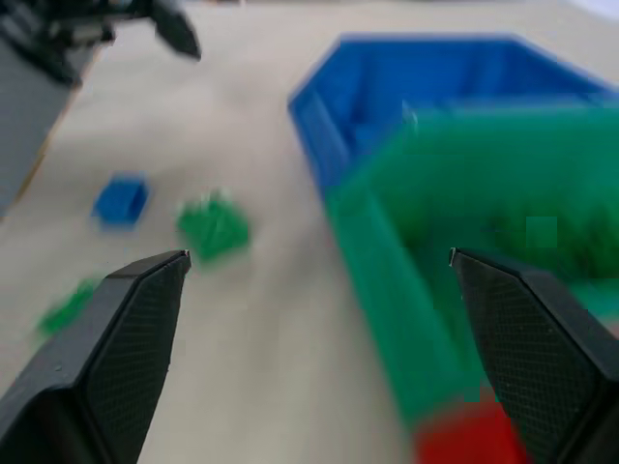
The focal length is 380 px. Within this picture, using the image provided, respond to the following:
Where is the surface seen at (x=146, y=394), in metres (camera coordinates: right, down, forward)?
(-0.030, 0.031, 0.072)

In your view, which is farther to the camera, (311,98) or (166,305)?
(311,98)

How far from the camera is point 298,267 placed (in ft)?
0.74

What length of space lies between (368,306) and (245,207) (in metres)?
0.12

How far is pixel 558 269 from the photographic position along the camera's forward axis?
21.4 centimetres

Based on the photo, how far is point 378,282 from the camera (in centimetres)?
17.2

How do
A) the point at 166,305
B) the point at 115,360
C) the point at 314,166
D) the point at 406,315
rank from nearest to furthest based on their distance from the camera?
the point at 115,360, the point at 166,305, the point at 406,315, the point at 314,166

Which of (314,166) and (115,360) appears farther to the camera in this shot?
(314,166)

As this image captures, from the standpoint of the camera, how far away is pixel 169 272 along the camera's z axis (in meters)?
0.09

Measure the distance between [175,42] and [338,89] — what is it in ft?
0.40

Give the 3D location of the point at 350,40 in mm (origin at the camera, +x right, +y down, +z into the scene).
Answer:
(32, -133, 265)

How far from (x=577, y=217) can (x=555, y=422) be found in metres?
0.20

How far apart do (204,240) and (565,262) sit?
20.4cm

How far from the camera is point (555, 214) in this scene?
22.2 centimetres

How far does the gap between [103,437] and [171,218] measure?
0.662 feet

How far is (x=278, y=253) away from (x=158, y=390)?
15.9 centimetres

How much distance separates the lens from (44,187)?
0.861 ft

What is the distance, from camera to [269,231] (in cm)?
24.8

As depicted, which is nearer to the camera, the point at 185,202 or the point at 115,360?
the point at 115,360

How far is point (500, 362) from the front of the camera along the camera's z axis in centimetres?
7.8

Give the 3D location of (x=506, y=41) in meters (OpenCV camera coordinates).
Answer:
(0.152, -0.143, 0.285)

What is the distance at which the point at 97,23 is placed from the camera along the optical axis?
0.24 m

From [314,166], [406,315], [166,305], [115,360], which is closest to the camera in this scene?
[115,360]
